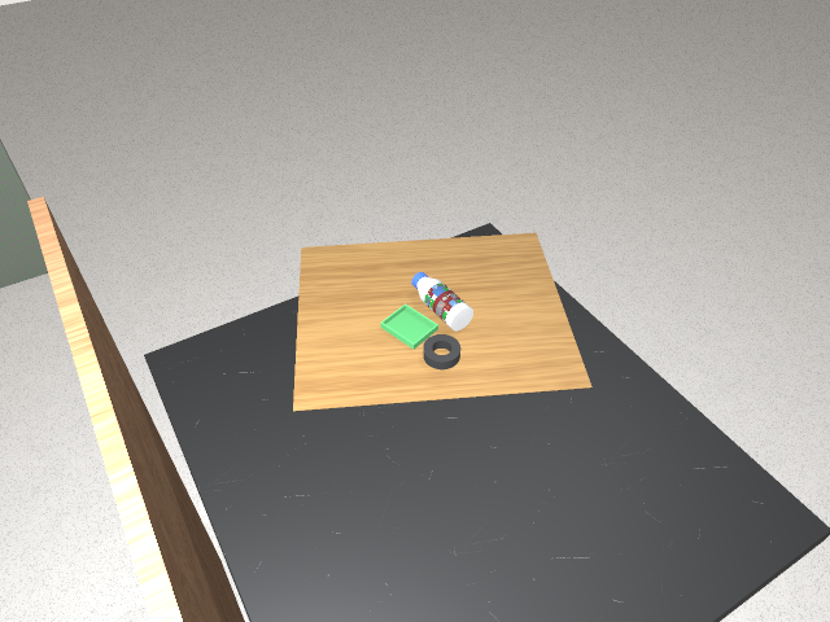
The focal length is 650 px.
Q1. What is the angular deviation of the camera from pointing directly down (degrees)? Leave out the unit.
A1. 45

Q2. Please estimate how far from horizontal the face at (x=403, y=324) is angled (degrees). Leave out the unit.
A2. 1

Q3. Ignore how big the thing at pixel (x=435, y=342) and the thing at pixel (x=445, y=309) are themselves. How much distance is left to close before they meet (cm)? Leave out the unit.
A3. 1.8

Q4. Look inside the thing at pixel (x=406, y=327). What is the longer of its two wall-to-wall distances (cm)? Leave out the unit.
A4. 7.2

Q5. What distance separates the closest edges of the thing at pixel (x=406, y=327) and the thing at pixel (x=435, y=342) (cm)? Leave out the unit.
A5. 1.2

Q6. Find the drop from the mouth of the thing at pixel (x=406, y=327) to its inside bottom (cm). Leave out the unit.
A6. 1.0

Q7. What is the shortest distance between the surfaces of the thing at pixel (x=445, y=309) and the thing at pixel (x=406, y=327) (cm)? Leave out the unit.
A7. 1.1

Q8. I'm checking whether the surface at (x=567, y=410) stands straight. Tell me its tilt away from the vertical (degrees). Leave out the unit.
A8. 90

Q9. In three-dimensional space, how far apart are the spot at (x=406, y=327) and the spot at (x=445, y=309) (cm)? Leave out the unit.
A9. 7.6

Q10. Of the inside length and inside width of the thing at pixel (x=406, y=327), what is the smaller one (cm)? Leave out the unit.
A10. 5.7

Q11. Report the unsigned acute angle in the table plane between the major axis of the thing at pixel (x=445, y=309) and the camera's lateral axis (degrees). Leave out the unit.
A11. 54

